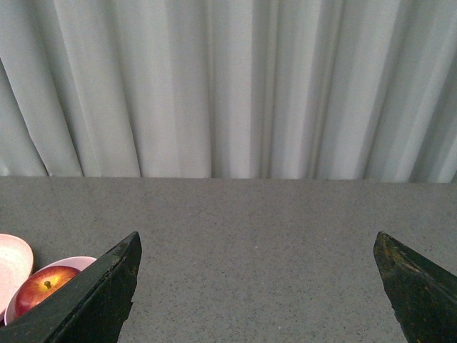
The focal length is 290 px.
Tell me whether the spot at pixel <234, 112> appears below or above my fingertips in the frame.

In the frame, the spot at pixel <234, 112> is above the fingertips.

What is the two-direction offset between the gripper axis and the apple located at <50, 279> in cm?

23.3 cm left and 22.1 cm down should do it.

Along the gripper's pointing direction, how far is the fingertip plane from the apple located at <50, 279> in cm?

16.4 cm more.

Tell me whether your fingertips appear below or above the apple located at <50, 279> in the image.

The fingertips appear above the apple located at <50, 279> in the image.

